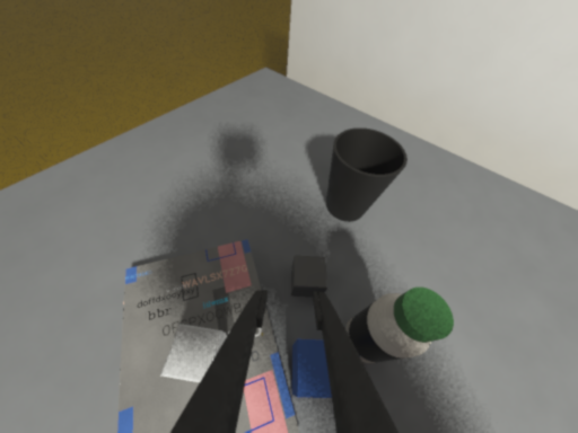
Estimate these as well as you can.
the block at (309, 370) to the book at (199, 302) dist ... 11.6 centimeters
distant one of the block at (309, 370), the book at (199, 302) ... The book
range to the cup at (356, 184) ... 23.7 centimeters
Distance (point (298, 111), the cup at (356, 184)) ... 27.1 centimeters
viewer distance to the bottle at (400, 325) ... 14.4 centimeters
